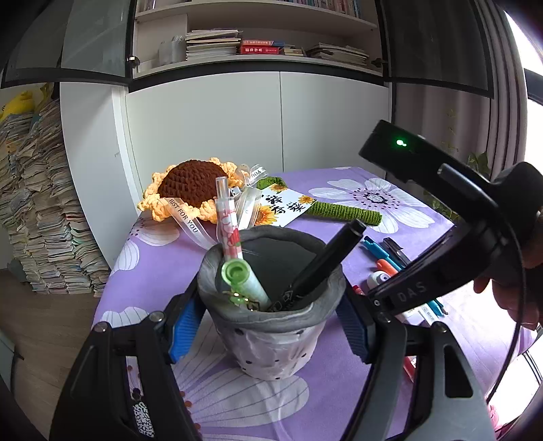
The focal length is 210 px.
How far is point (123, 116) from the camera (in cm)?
46.8
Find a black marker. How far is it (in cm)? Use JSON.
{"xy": [342, 244], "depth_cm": 8.2}
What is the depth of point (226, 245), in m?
0.10
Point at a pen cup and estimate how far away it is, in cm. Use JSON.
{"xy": [270, 345], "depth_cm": 8.1}
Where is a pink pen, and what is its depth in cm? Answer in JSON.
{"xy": [227, 221], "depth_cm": 9.6}
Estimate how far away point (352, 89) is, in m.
0.65
